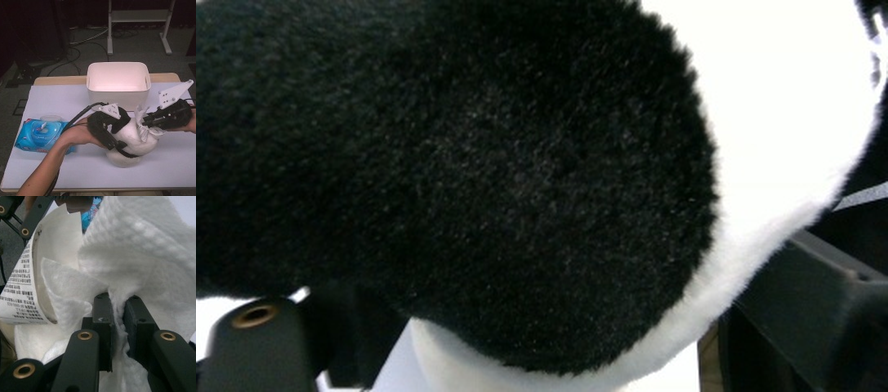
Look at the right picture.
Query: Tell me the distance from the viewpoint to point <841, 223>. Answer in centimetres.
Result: Around 34.2 centimetres.
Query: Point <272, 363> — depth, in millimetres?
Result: Around 52 millimetres.
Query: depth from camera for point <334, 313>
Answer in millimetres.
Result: Around 69 millimetres.
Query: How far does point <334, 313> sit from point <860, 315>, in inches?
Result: Around 3.7 inches.
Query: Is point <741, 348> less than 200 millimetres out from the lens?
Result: No.
